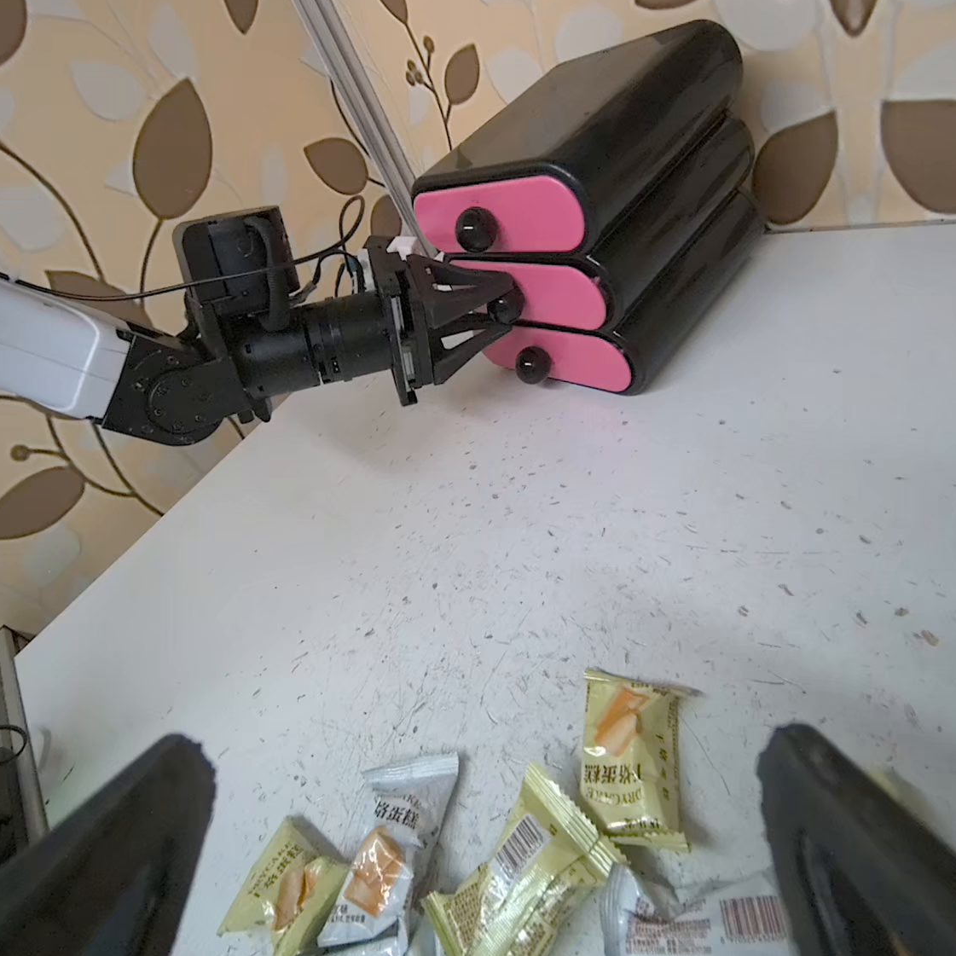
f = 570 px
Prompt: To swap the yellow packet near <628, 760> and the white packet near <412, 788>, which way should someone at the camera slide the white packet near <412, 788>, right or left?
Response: right

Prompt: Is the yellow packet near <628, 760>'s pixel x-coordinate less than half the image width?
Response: no

